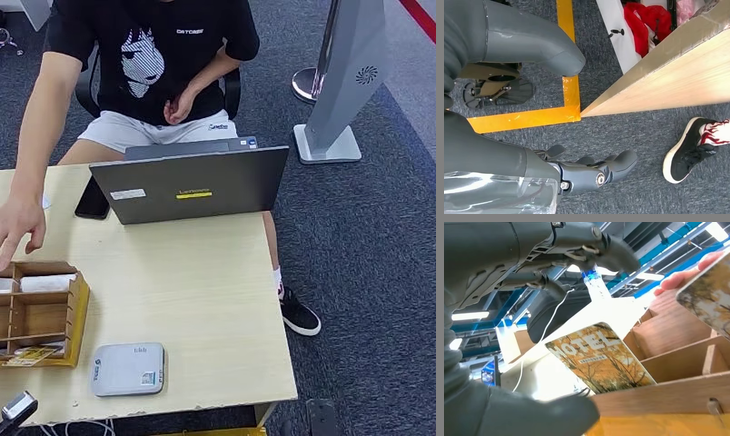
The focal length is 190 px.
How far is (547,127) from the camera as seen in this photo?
2.687 feet

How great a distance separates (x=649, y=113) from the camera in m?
0.877

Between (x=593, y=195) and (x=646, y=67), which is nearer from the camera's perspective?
(x=646, y=67)

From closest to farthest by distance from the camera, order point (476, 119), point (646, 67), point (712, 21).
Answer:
1. point (712, 21)
2. point (646, 67)
3. point (476, 119)

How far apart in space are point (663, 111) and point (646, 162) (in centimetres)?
24.7

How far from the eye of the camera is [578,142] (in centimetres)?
82.8

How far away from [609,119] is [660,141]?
25.4cm

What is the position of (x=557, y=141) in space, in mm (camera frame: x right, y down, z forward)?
(-126, 148, 818)

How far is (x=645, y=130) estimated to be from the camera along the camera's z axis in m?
0.867

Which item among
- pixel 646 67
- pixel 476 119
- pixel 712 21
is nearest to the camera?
pixel 712 21

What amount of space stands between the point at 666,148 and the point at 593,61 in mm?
516

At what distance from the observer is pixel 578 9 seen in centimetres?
88.9

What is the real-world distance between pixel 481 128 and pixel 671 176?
32.47 inches

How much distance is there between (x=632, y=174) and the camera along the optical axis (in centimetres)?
84.1

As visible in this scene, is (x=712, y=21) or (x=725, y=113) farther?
(x=725, y=113)

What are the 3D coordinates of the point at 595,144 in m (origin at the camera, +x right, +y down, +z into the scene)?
(0.036, 0.162, 0.835)

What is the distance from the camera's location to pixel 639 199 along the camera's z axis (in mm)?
835

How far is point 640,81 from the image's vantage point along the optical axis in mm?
180

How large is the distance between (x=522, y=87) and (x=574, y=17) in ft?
1.319

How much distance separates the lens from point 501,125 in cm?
79.6

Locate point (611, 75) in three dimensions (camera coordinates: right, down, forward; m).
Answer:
(0.113, -0.141, 0.877)

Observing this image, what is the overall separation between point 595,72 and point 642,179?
1.697 feet

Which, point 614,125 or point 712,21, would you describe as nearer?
point 712,21
